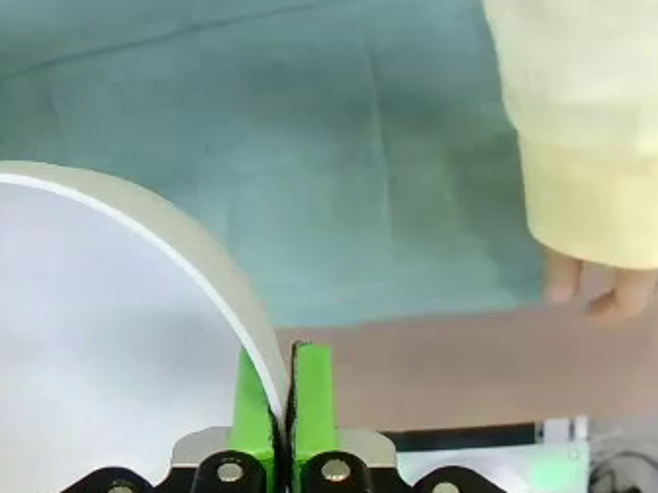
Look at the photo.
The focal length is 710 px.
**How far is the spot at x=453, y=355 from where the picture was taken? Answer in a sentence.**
Its depth is about 47.9 cm.

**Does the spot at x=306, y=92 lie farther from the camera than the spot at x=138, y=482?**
Yes

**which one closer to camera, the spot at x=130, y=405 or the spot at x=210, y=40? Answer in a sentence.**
The spot at x=130, y=405 is nearer the lens.

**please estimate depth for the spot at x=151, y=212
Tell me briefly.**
Around 12.8 cm.

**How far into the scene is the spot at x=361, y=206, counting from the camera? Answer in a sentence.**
The depth is 43.8 cm.

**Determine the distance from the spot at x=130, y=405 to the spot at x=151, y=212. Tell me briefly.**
roughly 7.4 cm

